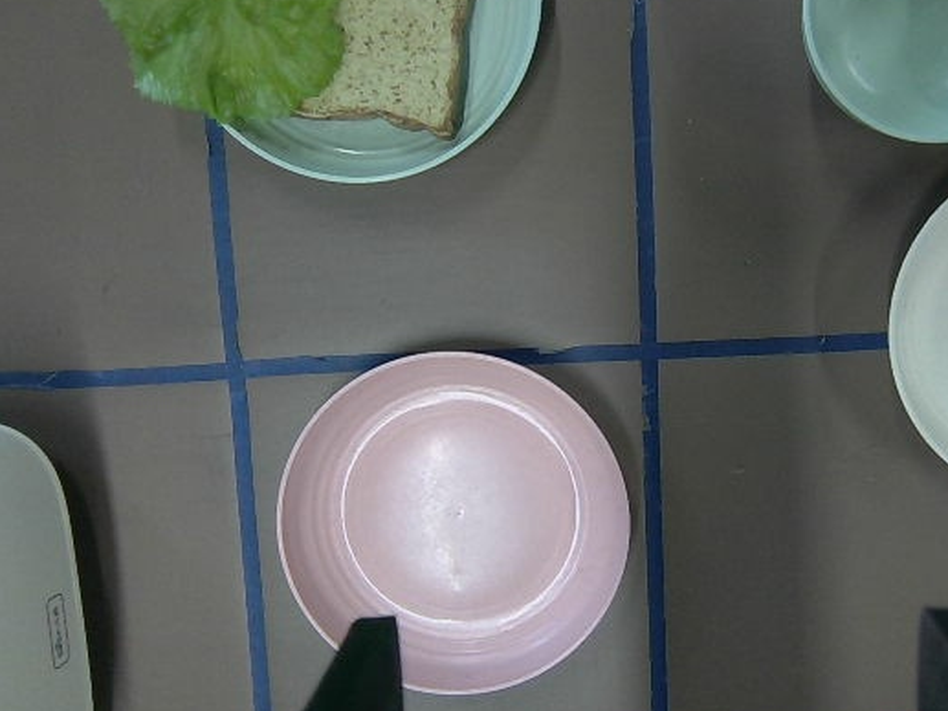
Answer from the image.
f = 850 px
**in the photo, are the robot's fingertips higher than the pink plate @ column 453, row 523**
No

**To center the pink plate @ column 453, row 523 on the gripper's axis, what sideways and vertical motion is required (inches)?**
Left 3.8 inches; down 3.9 inches

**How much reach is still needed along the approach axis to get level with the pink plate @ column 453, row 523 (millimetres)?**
340 millimetres

